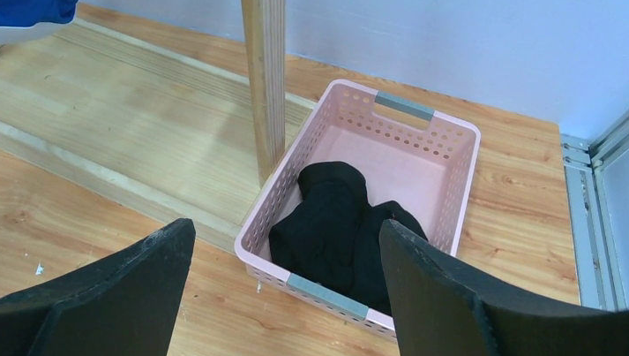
1. Is the spot at pixel [390, 287] farther from the camera than the spot at pixel [291, 68], or is it the other way around?
the spot at pixel [291, 68]
2. Compare the depth of the spot at pixel [282, 237] and the spot at pixel [187, 132]; which is closer to the camera?
the spot at pixel [282, 237]
3. Quick one: depth of the spot at pixel [190, 136]?
around 0.547 m
4. what is distance of the spot at pixel [193, 68] to the camera
around 0.570 m
5. distance the spot at pixel [187, 132] and the spot at pixel [190, 136]
around 0.008 m
6. Say the depth of the spot at pixel [376, 27].
around 0.597 m
